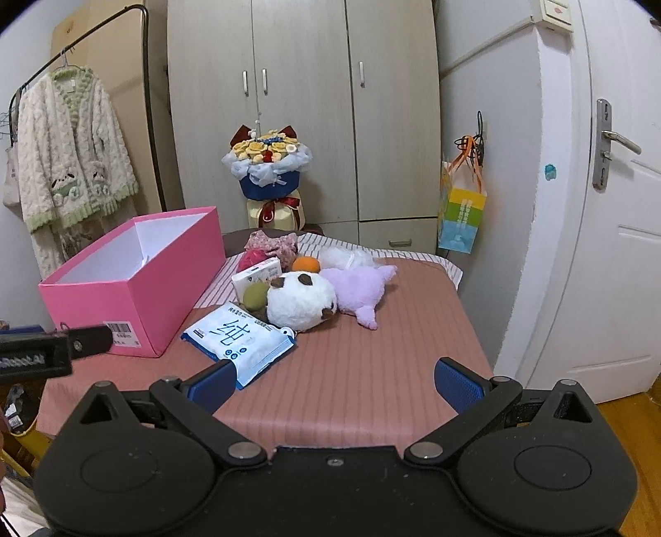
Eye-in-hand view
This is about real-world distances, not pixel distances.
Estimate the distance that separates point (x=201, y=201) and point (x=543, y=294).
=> ~1223 mm
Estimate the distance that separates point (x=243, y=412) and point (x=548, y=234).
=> ~697 mm
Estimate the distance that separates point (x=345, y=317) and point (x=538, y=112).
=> ~588 mm
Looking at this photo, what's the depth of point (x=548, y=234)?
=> Approximately 573 mm.
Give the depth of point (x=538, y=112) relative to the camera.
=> 460 mm.
